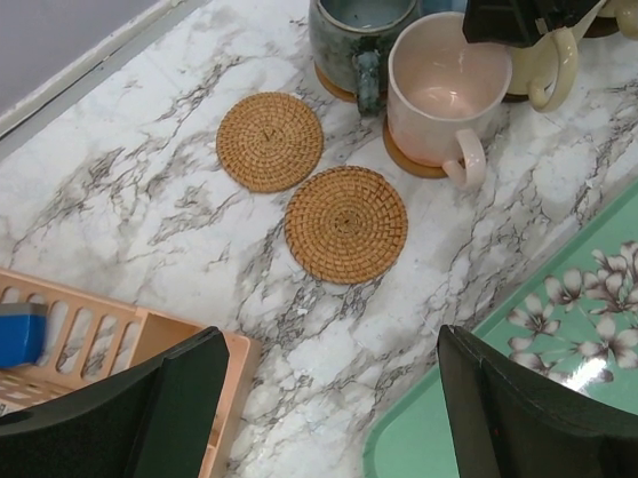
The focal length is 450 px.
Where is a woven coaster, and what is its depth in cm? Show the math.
Pixel: (347, 216)
Opposite edges: (285, 225), (407, 225)
Size in the image = 407 - 285 = 122 px
True size ~ 10.7 cm
Distance from the camera = focal length * true size / size in the image = 450 * 10.7 / 122 = 39.5 cm
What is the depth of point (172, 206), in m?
0.408
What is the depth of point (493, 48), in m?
0.326
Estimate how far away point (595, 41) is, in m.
0.425
